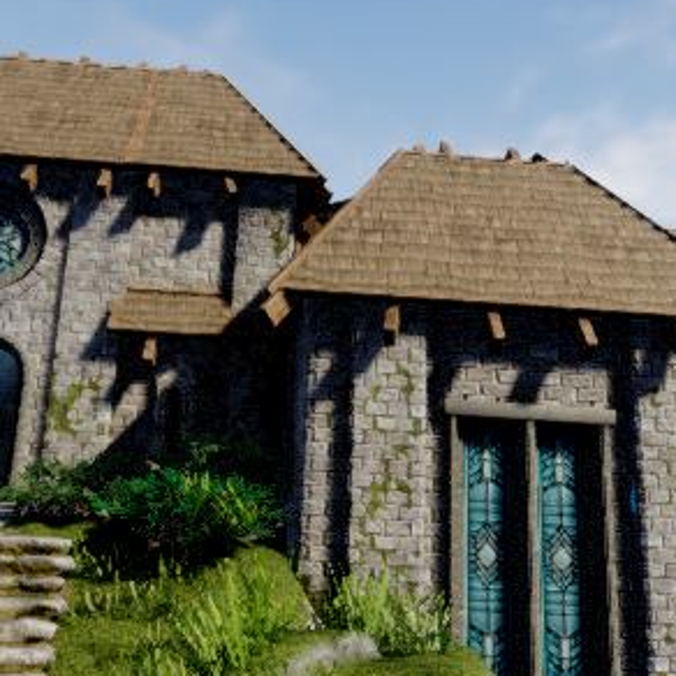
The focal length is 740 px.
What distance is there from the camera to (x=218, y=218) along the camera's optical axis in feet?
44.0

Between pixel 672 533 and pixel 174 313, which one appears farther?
pixel 174 313

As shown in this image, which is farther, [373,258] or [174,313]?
[174,313]

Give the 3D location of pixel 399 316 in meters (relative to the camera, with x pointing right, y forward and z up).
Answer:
(0.80, 9.91, 0.30)

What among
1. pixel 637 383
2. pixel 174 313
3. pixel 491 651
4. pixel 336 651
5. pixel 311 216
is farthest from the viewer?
pixel 311 216

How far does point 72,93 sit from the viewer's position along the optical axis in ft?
47.4

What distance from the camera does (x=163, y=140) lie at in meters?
13.6

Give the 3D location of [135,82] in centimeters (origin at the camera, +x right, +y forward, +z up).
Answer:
(-420, 1507, 530)

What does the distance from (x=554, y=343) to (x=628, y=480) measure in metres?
2.05

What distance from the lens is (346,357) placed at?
32.9 feet

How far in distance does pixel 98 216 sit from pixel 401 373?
6.51 meters

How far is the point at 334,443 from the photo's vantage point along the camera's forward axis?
9.74 meters

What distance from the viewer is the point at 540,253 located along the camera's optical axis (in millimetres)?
10940

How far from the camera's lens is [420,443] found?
969 cm

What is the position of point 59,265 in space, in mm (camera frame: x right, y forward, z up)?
(-4913, 12740, 1291)

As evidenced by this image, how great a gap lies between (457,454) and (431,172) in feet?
15.9

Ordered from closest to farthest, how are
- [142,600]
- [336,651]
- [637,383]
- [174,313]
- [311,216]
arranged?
[336,651]
[142,600]
[637,383]
[174,313]
[311,216]

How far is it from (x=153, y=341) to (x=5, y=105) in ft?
19.0

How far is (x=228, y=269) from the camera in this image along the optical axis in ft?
43.4

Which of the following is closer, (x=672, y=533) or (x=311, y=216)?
(x=672, y=533)

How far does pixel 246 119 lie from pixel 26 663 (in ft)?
34.8

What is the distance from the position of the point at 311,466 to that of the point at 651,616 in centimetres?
466

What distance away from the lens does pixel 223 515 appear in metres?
8.96
